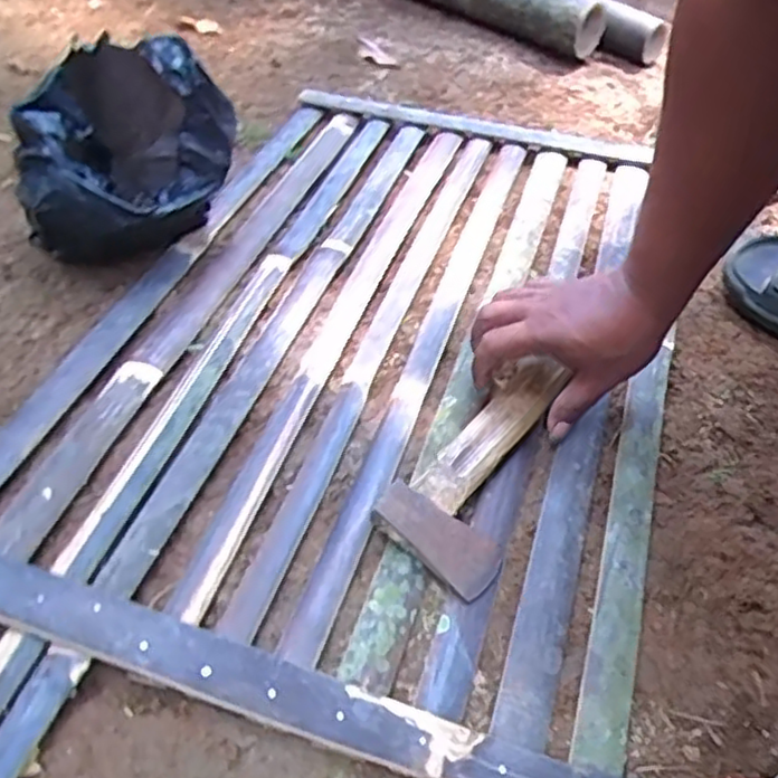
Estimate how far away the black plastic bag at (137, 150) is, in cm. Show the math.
Endpoints: (105, 34), (105, 264)
Actual size: about 20.1 cm
Size in the image = 264 - 34 = 230 px
Focal length: about 750 px
Distance from the camera = focal length * actual size / size in the image = 750 * 20.1 / 230 = 65.5 cm
